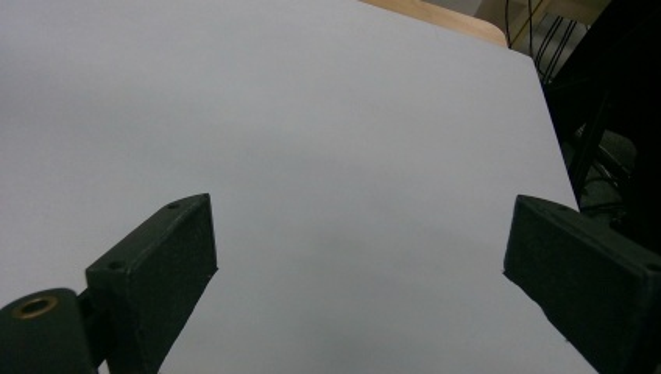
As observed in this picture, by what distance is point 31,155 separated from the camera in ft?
0.532

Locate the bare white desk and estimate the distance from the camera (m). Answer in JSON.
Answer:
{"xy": [312, 117], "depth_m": 0.214}

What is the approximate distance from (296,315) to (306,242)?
0.034 m

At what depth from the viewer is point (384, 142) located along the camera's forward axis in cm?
21.2

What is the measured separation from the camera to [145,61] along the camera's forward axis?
0.217 meters

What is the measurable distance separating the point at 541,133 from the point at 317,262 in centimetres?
20.2

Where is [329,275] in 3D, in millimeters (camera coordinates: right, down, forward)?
(0, 40, 154)

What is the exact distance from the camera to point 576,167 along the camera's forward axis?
1.007m

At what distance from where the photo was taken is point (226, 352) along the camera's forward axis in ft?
0.419

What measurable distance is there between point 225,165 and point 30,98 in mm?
113

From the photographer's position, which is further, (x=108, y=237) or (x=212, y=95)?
(x=212, y=95)

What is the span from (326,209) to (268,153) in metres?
0.047

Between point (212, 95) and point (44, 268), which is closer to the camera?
point (44, 268)

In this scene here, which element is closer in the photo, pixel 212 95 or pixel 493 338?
pixel 493 338

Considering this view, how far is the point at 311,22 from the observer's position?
28.1 cm

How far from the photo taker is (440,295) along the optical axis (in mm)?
158

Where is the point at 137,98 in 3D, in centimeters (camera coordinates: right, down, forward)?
(-11.2, -5.1, 19.6)

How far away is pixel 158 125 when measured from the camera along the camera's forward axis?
18.7 cm
